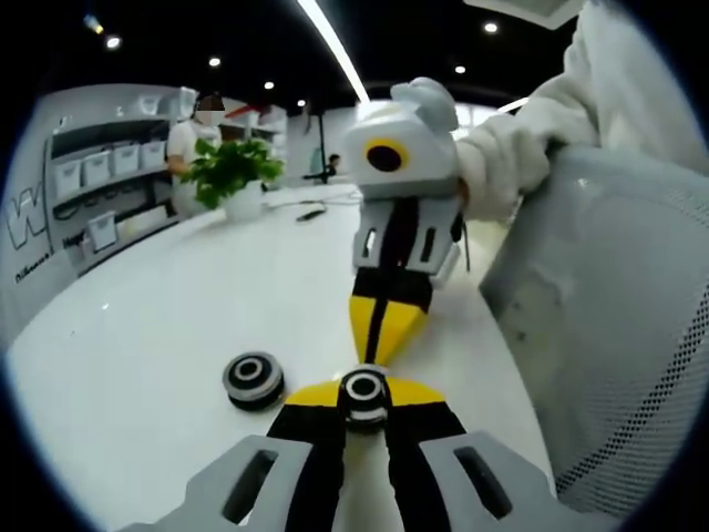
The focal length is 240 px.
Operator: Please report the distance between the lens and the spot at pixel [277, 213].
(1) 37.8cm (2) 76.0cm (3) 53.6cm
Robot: (2) 76.0cm
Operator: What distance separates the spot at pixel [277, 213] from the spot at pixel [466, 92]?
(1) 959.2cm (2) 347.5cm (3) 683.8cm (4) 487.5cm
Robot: (4) 487.5cm
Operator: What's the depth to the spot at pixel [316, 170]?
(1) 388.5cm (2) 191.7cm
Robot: (2) 191.7cm
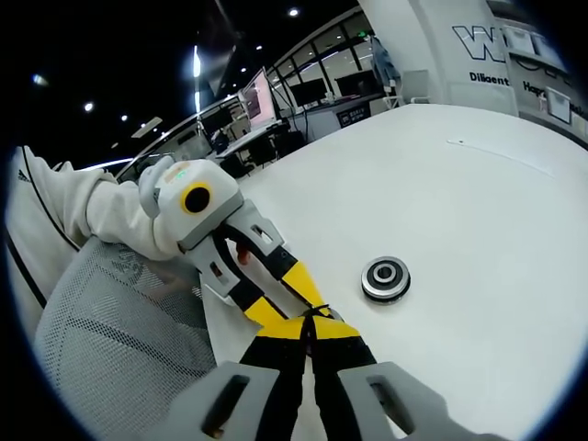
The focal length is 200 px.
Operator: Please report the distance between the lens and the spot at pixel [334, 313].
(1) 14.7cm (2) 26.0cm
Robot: (1) 14.7cm
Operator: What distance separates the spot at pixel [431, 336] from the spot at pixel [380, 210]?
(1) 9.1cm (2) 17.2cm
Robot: (2) 17.2cm
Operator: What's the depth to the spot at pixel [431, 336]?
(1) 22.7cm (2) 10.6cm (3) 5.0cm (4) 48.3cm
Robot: (2) 10.6cm
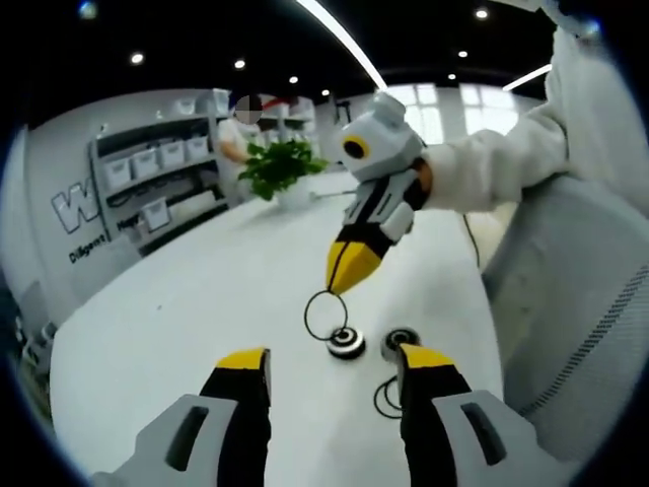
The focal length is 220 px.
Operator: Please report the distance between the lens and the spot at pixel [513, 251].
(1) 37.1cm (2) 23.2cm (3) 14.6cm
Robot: (2) 23.2cm
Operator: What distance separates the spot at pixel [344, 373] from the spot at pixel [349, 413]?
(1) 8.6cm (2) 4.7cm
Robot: (2) 4.7cm
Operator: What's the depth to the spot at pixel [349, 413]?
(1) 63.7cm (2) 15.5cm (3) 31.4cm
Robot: (2) 15.5cm
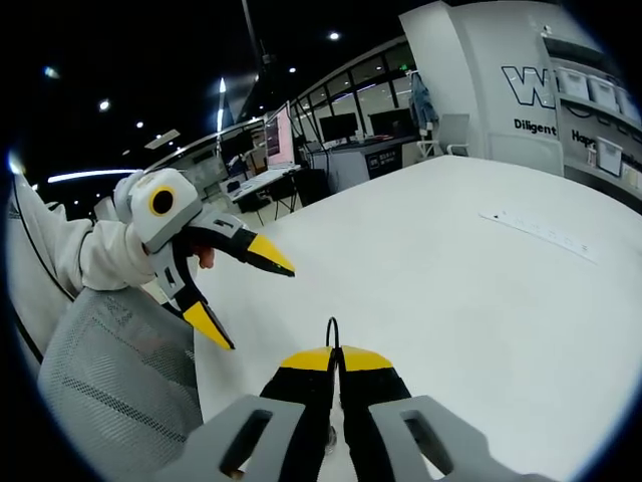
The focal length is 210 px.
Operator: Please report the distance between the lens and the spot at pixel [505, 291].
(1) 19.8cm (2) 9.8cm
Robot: (1) 19.8cm
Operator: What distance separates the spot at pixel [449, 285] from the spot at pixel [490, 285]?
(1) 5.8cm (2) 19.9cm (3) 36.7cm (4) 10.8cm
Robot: (1) 5.8cm
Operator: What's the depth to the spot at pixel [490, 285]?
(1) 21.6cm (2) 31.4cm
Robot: (1) 21.6cm
